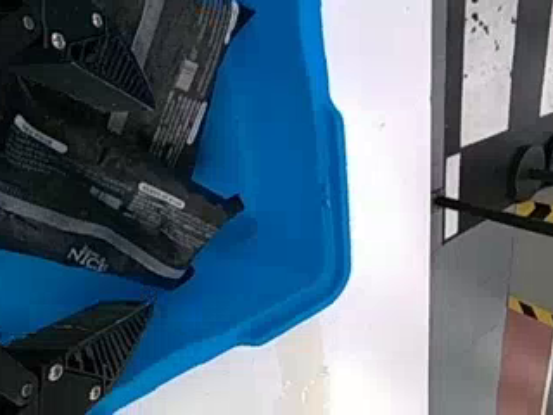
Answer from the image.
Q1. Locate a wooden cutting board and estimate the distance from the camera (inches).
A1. Wooden cutting board not visible

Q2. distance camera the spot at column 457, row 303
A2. 79.8in

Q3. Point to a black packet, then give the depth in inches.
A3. column 75, row 185, 6.8in

